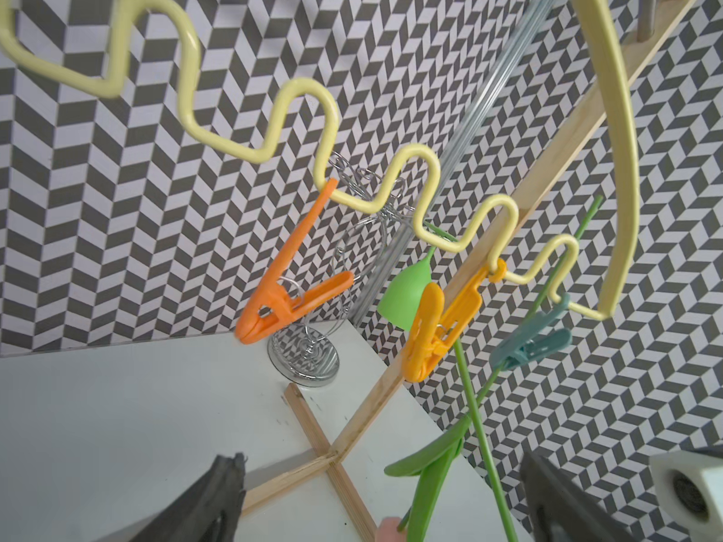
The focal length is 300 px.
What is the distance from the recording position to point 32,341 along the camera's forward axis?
359 millimetres

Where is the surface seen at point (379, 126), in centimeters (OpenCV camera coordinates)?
(3.2, -22.4, 52.2)

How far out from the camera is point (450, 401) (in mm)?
682

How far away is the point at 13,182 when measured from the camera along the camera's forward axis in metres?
0.28

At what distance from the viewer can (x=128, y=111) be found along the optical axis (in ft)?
1.01

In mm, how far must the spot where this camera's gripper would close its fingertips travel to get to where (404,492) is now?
473

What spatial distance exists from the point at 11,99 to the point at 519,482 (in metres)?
0.90

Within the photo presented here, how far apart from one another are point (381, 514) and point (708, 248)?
2.084 ft

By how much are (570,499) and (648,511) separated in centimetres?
71.3

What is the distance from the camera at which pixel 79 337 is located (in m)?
0.39

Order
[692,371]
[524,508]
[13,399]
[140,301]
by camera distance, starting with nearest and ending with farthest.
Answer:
[13,399], [140,301], [692,371], [524,508]

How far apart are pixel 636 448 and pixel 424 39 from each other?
729 mm

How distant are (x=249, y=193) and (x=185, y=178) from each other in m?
0.08

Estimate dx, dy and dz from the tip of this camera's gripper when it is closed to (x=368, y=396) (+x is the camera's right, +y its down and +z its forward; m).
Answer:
(0.008, 0.099, 0.298)

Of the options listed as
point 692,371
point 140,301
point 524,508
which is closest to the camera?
point 140,301

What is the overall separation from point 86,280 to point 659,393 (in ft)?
2.82

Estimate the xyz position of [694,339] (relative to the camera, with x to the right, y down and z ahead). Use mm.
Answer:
(537, 102, 473)

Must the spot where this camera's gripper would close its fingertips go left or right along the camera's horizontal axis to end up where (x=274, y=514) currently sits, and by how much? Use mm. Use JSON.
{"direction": "left", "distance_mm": 108}

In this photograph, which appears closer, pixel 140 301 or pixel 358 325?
pixel 140 301

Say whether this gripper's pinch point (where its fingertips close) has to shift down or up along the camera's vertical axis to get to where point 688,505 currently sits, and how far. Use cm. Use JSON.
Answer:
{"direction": "down", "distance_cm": 5.8}

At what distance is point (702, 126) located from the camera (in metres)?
0.48

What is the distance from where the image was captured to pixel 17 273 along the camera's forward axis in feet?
1.04

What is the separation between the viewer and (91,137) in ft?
0.99

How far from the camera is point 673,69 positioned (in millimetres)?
500

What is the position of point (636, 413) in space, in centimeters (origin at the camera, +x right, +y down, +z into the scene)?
(48.3, 23.4, 51.1)

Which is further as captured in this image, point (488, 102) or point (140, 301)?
point (488, 102)

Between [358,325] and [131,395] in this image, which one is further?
[358,325]
